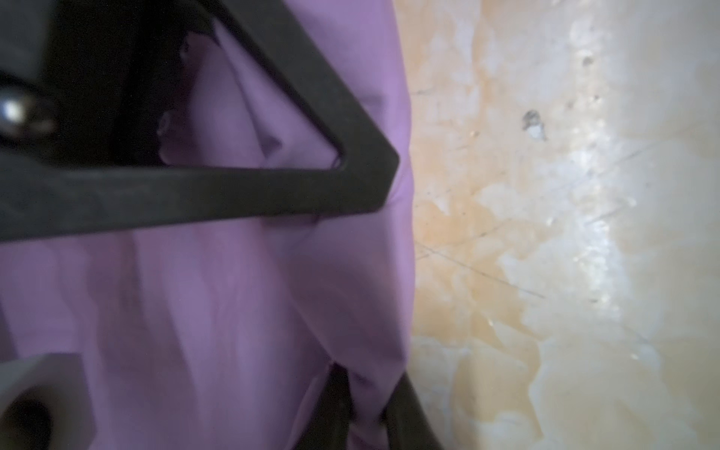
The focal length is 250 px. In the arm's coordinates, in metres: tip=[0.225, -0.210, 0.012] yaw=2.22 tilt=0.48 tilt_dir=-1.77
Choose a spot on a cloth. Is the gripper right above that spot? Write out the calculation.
Cloth: at (208, 317)
Spot straight below the gripper: (367, 357)
Gap right in the picture ≈ -0.078 m
Gap up in the picture ≈ 0.006 m
Picture right, in the arm's axes = (cos(yaw), sin(yaw)) = (cos(2.22), sin(2.22)) = (-0.605, 0.797)
Picture up, in the arm's axes = (-sin(yaw), cos(yaw)) = (-0.797, -0.605)
Move = gap right × picture right + gap up × picture up = -0.078 × (-0.605, 0.797) + 0.006 × (-0.797, -0.605) = (0.042, -0.066) m
Goal = tip + move = (0.225, -0.210) + (0.042, -0.066) = (0.267, -0.276) m
Distance to move = √(0.042² + (-0.066)²) = 0.078 m
Lined up (within 0.02 m)? 0.078 ≥ 0.02, so no
